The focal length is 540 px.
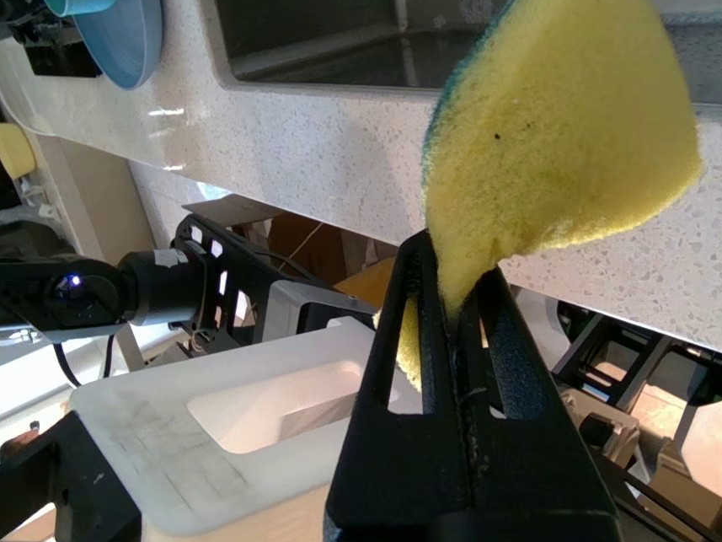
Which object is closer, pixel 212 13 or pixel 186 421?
pixel 186 421

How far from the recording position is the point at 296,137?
0.415m

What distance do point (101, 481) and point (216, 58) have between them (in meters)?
0.348

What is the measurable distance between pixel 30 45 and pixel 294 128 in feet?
2.266

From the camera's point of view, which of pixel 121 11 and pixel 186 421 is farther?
pixel 121 11

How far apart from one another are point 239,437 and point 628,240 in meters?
0.281

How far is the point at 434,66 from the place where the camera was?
0.393 m

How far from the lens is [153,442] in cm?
30.0

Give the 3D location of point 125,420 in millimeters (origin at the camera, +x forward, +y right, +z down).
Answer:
(311, -131, 83)

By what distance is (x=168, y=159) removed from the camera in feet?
2.052

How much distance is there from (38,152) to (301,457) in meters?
1.112

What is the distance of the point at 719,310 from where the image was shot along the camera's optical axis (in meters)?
0.221

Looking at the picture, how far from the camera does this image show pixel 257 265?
60.4 centimetres

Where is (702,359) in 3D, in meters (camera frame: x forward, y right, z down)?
(0.976, 0.641, 0.165)

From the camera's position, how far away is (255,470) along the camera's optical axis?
29.5 centimetres

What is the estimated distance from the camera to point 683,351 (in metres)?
1.001

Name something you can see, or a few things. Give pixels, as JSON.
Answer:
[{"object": "sponge", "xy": [568, 120]}]
